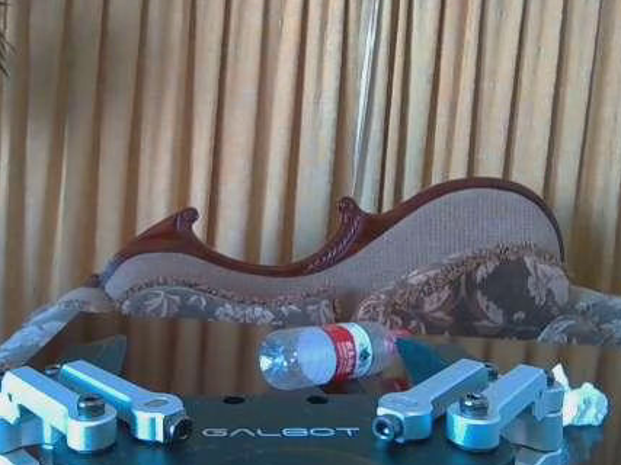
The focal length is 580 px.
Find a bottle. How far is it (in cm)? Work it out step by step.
Pixel: (326, 355)
Edges: (324, 325), (331, 384)
Size in the image = √((331 - 324)² + (384 - 325)²) = 59 px
Physical size ≈ 6.4 cm
Depth = focal length × physical size / size in the image = 580 × 6.4 / 59 = 62.9 cm
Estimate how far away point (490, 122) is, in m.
2.583
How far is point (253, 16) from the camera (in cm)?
248.2
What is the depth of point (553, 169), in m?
2.601
